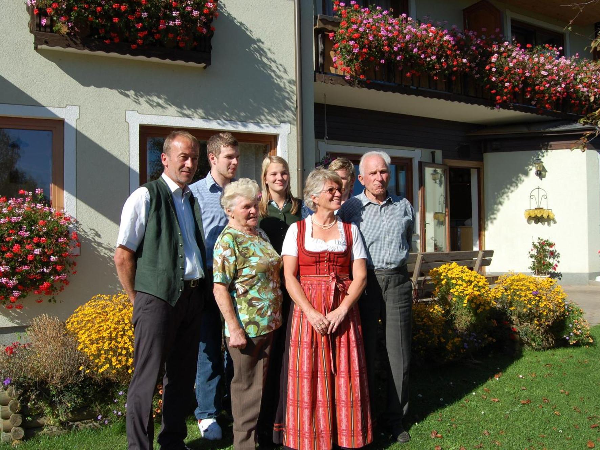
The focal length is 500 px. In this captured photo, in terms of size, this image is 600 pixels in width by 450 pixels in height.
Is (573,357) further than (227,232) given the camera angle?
Yes

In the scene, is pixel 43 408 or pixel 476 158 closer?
pixel 43 408

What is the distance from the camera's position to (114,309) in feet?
12.7

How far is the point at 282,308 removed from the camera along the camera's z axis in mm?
3315

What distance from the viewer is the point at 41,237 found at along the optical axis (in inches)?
198

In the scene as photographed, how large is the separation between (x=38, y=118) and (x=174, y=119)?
150 cm

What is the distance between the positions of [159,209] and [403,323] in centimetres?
185

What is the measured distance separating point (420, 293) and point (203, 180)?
3694 millimetres

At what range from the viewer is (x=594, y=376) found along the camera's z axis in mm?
4804

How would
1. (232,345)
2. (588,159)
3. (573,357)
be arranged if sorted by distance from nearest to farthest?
(232,345) → (573,357) → (588,159)

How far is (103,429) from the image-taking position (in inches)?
138

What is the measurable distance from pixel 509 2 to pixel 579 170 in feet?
12.8

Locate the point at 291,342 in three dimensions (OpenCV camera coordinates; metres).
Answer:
(-0.05, 0.73, 3.11)

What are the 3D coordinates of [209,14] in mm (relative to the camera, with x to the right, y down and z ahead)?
(-1087, -2522, 5998)

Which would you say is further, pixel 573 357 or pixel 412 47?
pixel 412 47

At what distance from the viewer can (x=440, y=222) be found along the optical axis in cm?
1055

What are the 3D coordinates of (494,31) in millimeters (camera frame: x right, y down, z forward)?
(3764, -3742, 9732)

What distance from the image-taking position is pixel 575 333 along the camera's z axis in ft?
18.8

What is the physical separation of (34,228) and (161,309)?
9.61ft

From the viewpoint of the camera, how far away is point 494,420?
149 inches

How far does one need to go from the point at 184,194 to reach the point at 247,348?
103cm

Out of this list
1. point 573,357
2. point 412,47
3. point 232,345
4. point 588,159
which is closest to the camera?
point 232,345

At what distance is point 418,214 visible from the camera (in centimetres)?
1012
